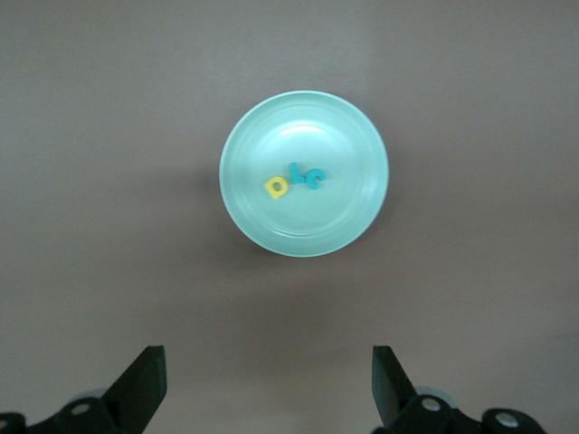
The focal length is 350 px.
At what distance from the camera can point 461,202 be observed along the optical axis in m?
0.457

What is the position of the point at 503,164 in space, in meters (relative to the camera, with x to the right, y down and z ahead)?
(0.271, -0.073, 0.446)

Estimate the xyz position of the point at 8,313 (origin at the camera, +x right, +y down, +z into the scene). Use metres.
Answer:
(-0.383, 0.125, 0.470)

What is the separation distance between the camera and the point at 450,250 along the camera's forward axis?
475 mm

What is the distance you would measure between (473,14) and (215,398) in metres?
0.610

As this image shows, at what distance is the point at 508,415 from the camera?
0.096 meters

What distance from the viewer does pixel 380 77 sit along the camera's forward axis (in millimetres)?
411

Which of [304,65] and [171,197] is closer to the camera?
[304,65]

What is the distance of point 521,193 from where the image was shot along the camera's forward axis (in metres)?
0.458

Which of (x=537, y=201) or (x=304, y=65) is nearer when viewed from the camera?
(x=304, y=65)

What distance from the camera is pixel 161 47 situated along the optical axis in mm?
391

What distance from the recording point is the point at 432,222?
1.519 ft

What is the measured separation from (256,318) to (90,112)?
1.090 ft

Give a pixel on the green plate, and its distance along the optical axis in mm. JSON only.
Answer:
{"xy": [354, 126], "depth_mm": 411}

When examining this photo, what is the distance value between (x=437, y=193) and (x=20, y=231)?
1.754 ft

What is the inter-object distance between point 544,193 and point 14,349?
0.753 meters

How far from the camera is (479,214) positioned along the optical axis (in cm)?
46.3

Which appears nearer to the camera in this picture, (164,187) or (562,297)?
(164,187)
